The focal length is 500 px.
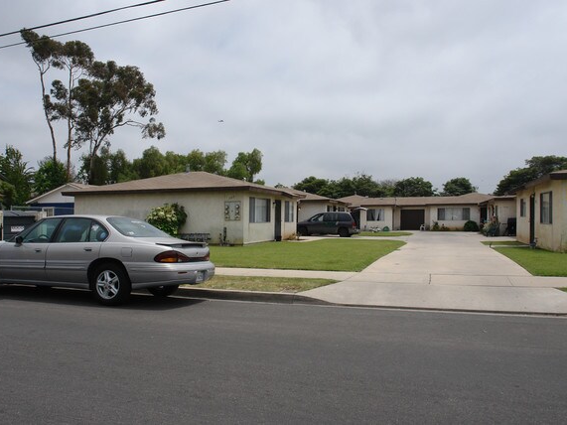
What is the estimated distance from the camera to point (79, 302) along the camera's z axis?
8.89 meters

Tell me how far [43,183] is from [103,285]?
136 feet

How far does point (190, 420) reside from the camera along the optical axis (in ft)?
12.6

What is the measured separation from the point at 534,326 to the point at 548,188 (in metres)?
14.0

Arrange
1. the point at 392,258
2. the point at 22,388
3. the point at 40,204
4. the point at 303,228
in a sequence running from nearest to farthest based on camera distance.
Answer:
the point at 22,388 < the point at 392,258 < the point at 303,228 < the point at 40,204

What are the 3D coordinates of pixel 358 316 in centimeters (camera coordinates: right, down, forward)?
(120, 165, 797)

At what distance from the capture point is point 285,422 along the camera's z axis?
3.81 m

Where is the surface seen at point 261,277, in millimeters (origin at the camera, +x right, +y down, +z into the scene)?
(-499, 1483, 11417)

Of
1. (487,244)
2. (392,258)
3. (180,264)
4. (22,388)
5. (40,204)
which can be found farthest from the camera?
(40,204)

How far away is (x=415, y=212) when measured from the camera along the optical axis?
49.9 meters

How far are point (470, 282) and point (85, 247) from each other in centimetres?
792

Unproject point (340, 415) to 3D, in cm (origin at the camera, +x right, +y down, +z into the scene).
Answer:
(45, 160, 396)

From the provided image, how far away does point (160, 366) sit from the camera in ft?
16.9

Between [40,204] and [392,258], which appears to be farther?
[40,204]

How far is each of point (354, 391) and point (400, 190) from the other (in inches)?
2861

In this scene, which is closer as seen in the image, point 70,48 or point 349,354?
point 349,354

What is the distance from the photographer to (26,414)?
3.91 metres

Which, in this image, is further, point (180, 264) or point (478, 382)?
point (180, 264)

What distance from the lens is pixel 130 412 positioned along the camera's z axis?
13.0 ft

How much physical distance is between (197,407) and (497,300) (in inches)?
267

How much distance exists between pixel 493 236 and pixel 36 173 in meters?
40.3

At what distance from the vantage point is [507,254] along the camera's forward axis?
1757 centimetres

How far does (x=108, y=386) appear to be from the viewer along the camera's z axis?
4526mm
